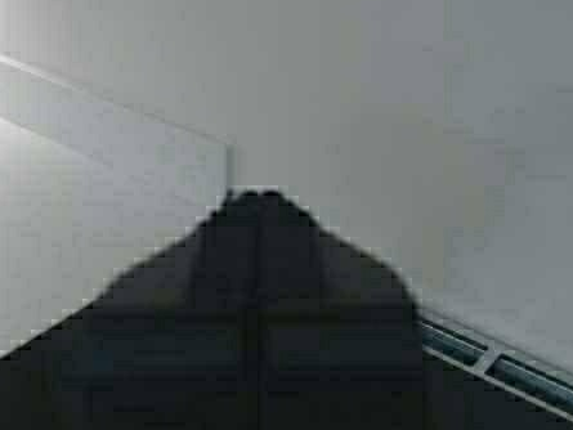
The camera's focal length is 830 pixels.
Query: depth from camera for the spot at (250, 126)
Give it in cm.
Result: That's 96.1 cm.
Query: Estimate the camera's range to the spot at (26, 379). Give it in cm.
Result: About 80.2 cm from the camera.
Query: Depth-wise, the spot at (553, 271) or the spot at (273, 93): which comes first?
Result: It looks like the spot at (553, 271) is nearer.
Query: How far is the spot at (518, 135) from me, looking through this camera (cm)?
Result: About 75.5 cm from the camera.
